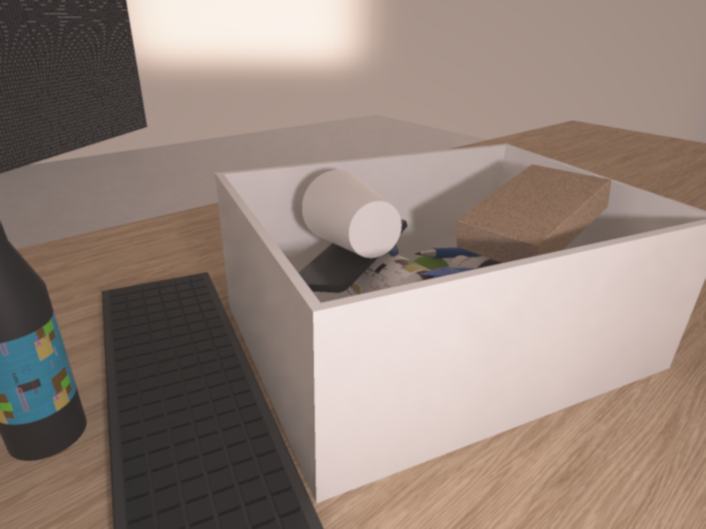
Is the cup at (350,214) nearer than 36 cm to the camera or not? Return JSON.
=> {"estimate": false}
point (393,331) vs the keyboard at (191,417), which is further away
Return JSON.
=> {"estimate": "keyboard at (191,417)"}
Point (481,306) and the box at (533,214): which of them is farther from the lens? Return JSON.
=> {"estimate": "box at (533,214)"}
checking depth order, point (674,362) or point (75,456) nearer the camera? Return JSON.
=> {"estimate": "point (75,456)"}
